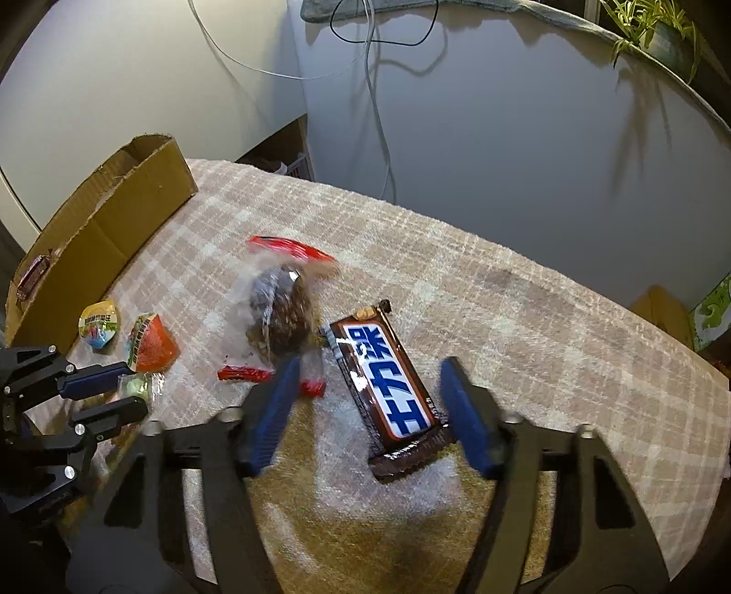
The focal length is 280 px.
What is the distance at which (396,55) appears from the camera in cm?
39.6

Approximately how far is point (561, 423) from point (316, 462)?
0.122 metres

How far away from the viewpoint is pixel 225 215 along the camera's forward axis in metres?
0.203

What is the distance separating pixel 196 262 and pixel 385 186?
59.0cm

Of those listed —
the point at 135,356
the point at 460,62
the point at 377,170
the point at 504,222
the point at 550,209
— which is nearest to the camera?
the point at 135,356

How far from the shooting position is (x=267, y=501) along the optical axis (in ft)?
0.322

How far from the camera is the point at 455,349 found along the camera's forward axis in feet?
0.442

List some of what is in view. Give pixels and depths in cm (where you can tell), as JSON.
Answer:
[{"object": "brown chocolate bar", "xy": [386, 386], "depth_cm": 10.8}, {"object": "box", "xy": [105, 229]}]

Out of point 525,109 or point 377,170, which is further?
point 377,170

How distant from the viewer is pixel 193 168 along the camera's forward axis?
25.6 cm

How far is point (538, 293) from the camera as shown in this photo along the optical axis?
0.146 meters

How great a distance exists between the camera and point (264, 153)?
25.84 inches

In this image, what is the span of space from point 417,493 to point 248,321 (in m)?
0.126

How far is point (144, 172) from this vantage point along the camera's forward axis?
0.541ft

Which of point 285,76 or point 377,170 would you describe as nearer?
point 285,76

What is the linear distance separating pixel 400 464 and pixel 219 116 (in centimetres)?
59.2

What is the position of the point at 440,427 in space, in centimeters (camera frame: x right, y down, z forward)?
(2.9, 5.5, 10.0)

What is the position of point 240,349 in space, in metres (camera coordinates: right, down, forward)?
(-0.070, 0.033, 0.141)
